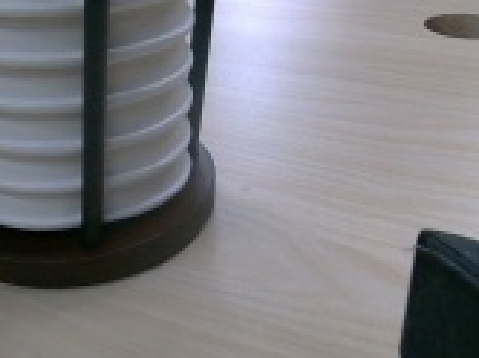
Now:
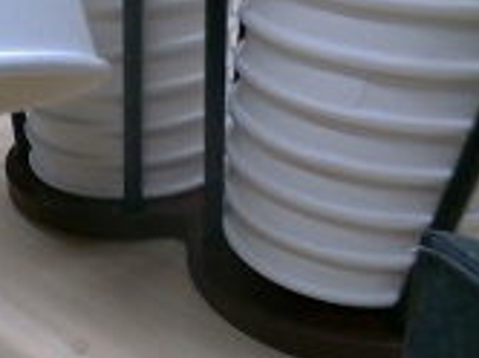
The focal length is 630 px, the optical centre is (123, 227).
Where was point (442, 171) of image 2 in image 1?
[77, 99]
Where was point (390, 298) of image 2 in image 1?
[76, 219]
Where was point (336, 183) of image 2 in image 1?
[2, 121]
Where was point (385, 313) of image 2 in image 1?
[75, 233]
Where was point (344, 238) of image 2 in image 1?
[24, 170]
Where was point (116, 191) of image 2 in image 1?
out of view
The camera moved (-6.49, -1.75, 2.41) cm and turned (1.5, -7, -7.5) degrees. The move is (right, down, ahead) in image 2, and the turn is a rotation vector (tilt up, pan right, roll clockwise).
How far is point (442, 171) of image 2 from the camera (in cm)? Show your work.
Same point in image 1: (77, 99)
Lens distortion: small
Corrected for the turn = (77, 99) rotated by (-1.5, 7, 7.5) degrees = (170, 116)
Parallax in x = 170 - 442 = -272 px
Pixels from centre = 170 - 123 = 47 px
Depth = (focal length * move right - pixels from centre * move ahead) / parallax = (630 * (-6.49) - 47 * 2.41) / (-272) = (-4088.7 - 113.27) / (-272) = -4201.97 / (-272) = 15.4 cm
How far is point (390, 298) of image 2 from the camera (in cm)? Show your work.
Same point in image 1: (76, 219)
Lens distortion: small
Corrected for the turn = (76, 219) rotated by (-1.5, 7, 7.5) degrees = (153, 234)
Parallax in x = 153 - 390 = -237 px
Pixels from centre = 153 - 123 = 30 px
Depth = (focal length * move right - pixels from centre * move ahead) / parallax = (630 * (-6.49) - 30 * 2.41) / (-237) = (-4088.7 - 72.3) / (-237) = -4161 / (-237) = 17.6 cm
